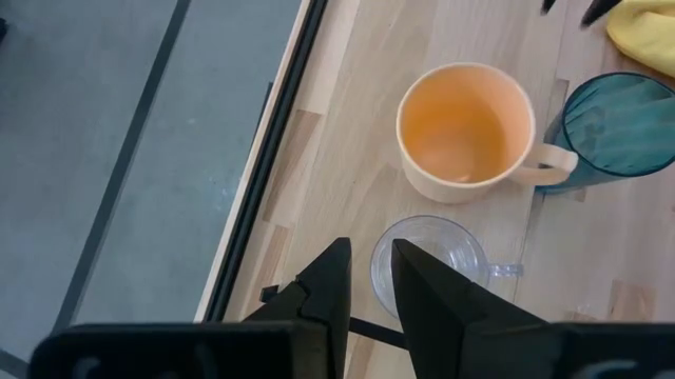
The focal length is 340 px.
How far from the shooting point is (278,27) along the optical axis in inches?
62.27

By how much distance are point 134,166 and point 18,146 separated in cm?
72.9

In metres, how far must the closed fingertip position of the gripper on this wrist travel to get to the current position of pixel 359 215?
0.226

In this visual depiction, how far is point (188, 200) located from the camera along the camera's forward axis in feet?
4.897

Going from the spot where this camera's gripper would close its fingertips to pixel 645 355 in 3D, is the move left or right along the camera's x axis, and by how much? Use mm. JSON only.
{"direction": "right", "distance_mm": 22}

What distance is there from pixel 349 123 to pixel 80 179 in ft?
5.930

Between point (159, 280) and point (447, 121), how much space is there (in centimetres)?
149.8

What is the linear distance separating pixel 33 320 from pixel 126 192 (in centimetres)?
70.6

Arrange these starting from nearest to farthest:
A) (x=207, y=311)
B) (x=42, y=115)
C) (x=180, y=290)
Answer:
1. (x=207, y=311)
2. (x=180, y=290)
3. (x=42, y=115)

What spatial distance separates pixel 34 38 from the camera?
6.183 feet

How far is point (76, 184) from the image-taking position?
1.636 metres

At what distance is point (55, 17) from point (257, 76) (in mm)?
1336

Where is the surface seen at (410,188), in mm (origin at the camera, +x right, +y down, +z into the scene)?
(68, -4, 330)

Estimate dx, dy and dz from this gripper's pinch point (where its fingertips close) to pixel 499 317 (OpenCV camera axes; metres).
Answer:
(0.018, 0.003, -0.050)

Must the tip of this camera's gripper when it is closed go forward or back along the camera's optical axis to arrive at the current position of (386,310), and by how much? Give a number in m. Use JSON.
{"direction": "forward", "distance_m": 0.203}

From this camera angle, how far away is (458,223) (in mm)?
314

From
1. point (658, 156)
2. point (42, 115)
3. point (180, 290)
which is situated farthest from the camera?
point (42, 115)

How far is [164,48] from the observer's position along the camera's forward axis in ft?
5.567

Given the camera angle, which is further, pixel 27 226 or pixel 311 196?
pixel 27 226

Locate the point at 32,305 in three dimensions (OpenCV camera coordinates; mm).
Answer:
(-1410, 519, 1548)

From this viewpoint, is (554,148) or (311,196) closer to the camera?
(554,148)

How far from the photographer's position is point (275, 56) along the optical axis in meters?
1.550

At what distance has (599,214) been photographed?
412mm

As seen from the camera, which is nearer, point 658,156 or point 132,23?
point 658,156

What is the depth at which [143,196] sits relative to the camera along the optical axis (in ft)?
5.070

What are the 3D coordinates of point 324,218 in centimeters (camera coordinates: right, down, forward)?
(-1.6, 2.6, 34.3)

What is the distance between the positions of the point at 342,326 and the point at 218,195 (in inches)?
58.66
